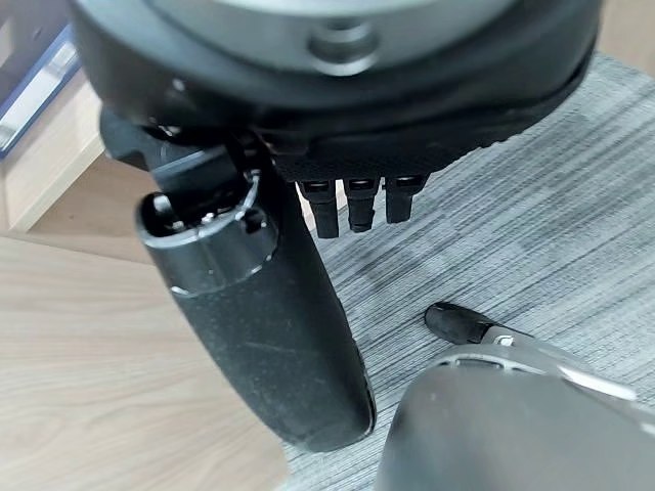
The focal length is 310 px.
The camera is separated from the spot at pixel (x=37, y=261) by 39.3 centimeters.
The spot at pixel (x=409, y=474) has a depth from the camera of 8.6 centimeters.
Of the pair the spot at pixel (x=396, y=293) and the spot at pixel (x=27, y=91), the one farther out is the spot at pixel (x=396, y=293).
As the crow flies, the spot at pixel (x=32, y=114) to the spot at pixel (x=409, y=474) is 53.4 centimeters.
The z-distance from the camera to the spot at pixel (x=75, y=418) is 37.6 centimeters.
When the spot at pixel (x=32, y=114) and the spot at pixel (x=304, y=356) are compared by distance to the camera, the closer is the spot at pixel (x=304, y=356).
